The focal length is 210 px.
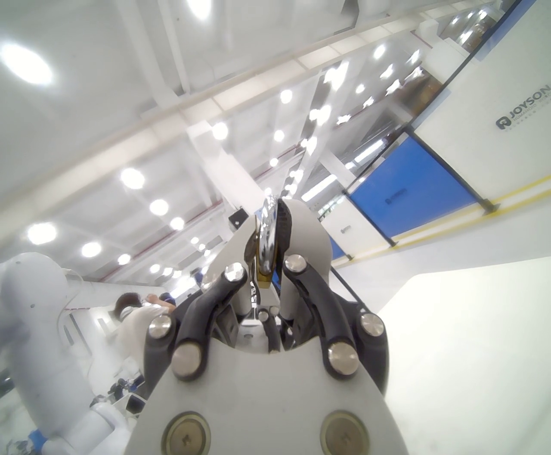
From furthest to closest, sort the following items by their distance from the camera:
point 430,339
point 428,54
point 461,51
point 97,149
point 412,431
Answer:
point 428,54 > point 461,51 > point 97,149 > point 430,339 > point 412,431

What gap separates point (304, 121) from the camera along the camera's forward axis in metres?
4.20

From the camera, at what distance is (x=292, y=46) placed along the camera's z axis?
297.4cm

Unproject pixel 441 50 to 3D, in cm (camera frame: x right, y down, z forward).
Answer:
(303.1, -306.4, 347.6)

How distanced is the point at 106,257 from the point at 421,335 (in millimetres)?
4994

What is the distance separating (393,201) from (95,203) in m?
4.06

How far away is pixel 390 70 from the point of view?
4246 mm

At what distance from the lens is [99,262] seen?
3.83 m

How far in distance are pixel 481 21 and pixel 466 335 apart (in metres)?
5.81

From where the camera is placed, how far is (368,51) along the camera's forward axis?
3.30 metres

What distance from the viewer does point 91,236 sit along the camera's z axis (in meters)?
3.24

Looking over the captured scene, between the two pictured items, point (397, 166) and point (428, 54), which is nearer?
point (397, 166)

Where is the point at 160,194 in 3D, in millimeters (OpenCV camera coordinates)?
(-1968, -420, 3499)

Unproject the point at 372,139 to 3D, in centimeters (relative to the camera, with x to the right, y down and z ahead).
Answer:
(263.8, -213.2, 553.7)

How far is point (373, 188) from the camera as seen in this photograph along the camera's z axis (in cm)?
278.1

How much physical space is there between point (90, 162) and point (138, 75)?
43.42 inches

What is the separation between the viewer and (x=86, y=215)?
9.429 ft

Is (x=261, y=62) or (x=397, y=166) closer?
(x=397, y=166)

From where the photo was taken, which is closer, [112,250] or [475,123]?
[475,123]

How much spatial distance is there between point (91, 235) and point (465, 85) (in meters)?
4.94

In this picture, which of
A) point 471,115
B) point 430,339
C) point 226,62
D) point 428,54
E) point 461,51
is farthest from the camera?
point 428,54

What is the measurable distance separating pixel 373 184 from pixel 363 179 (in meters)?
0.15

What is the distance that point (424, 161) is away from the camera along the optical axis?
2.04 m
